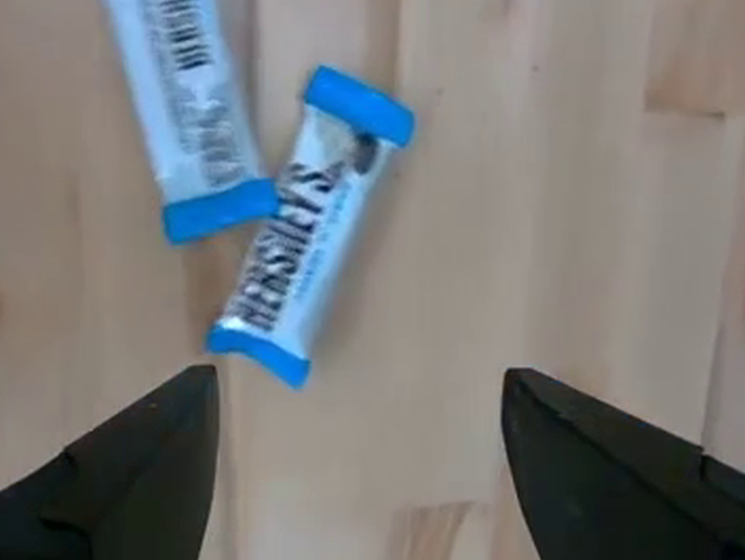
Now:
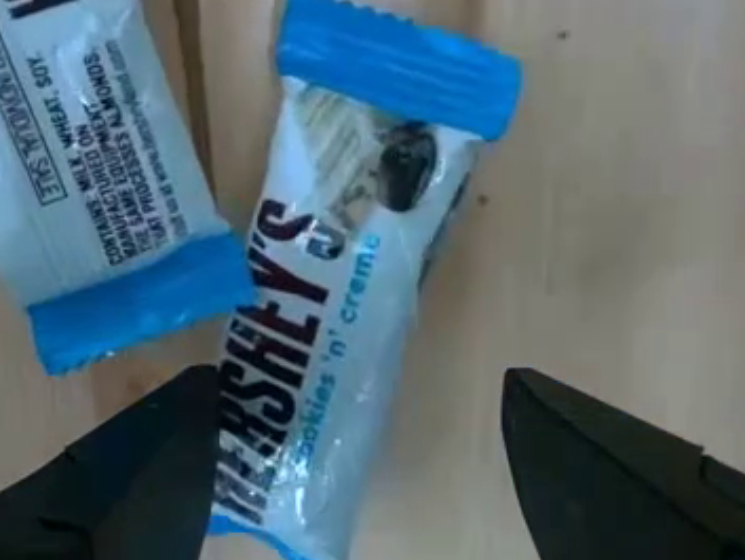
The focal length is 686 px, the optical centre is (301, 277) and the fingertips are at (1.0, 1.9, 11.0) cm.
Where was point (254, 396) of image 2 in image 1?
[275, 262]
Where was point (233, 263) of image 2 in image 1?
[270, 193]
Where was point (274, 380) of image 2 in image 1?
[288, 253]
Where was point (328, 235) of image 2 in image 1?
[325, 181]
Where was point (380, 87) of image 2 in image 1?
[354, 115]
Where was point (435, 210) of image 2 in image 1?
[376, 175]
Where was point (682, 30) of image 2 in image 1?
[501, 94]
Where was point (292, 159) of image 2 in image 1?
[309, 144]
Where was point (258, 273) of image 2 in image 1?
[285, 198]
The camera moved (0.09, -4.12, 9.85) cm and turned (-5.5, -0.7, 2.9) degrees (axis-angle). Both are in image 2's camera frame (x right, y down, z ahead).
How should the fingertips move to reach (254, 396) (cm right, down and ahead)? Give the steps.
Same point in image 1: (275, 262)
Lens distortion: small
Corrected for the turn = (275, 262) rotated by (5.5, 0.7, -2.9) degrees = (281, 197)
Shift in y = 197 - 396 = -199 px
Pixels from centre = 197 - 277 = -80 px
Depth = (focal length · move down - pixels from centre · move ahead) / shift = (686 · (-4.12) - (-80) · 9.85) / (-199) = (-2826.32 - (-788)) / (-199) = -2038.32 / (-199) = 10.2 cm
Right of the camera = (x - centre x) · depth / focal length = (254 - 301) · 10.2 / 686 = -0.7 cm
Down from the camera = (y - centre y) · depth / focal length = (396 - 277) · 10.2 / 686 = 1.8 cm
From the fingertips = (right, down, depth) - fingertips = (-0.7, 1.8, 10.2) - (1.0, 1.9, 11.0) = (-1.7, -0.1, -0.8) cm
If I closed now, would that point be between the fingertips? yes
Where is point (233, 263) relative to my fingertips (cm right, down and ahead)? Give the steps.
Same point in image 1: (270, 193)
Lens distortion: small
Corrected for the turn = (270, 193) rotated by (5.5, 0.7, -2.9) degrees = (272, 127)
Shift in y = 127 - 263 = -136 px
Pixels from centre = 127 - 277 = -150 px
Depth = (focal length · move down - pixels from centre · move ahead) / shift = (686 · (-4.12) - (-150) · 9.85) / (-136) = (-2826.32 - (-1477.5)) / (-136) = -1348.82 / (-136) = 9.9 cm
Right of the camera = (x - centre x) · depth / focal length = (233 - 301) · 9.9 / 686 = -1.0 cm
Down from the camera = (y - centre y) · depth / focal length = (263 - 277) · 9.9 / 686 = -0.2 cm
From the fingertips = (right, down, depth) - fingertips = (-1.0, -0.2, 9.9) - (1.0, 1.9, 11.0) = (-2.0, -2.1, -1.1) cm
If I closed now, would that point be between the fingertips? no
